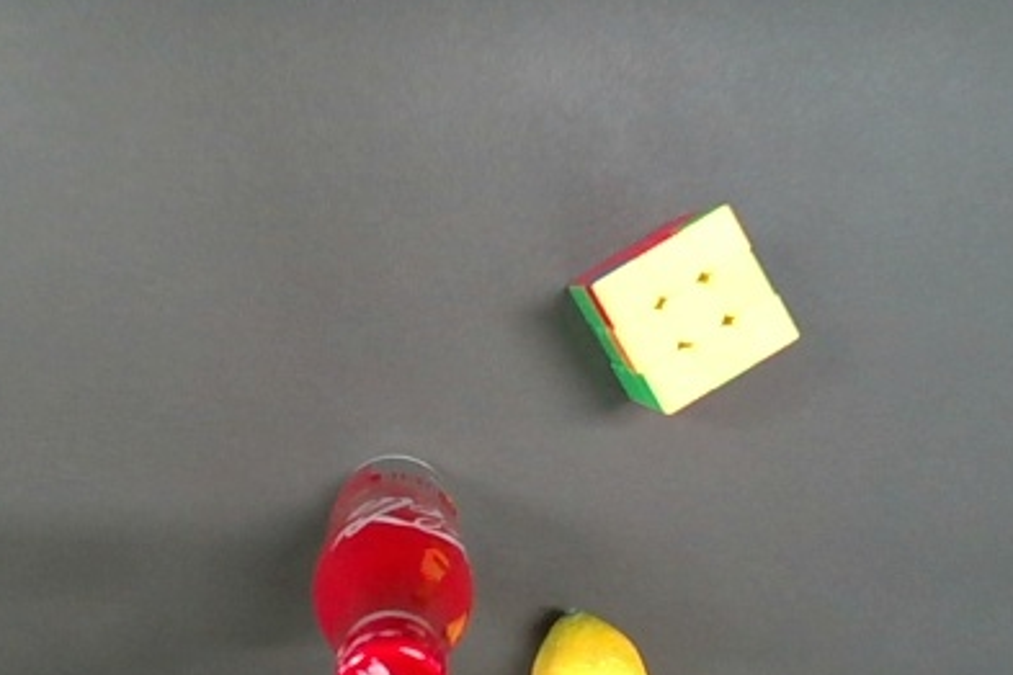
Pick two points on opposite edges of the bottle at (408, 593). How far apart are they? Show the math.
True span ≈ 4.9 cm
Opposite edges: (318, 614), (469, 580)
Apparent span = sqrt((469 - 318)^2 + (614 - 580)^2) = 155 px
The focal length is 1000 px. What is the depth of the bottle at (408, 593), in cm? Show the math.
Depth = focal length * true span / apparent span = 1000 * 4.9 / 155 = 31.6 cm
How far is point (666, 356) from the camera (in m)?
0.367
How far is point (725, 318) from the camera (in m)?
0.364
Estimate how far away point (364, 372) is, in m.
0.418
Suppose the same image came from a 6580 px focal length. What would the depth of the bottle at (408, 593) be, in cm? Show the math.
Depth = focal length * true span / apparent span = 6580 * 4.9 / 155 = 208.0 cm
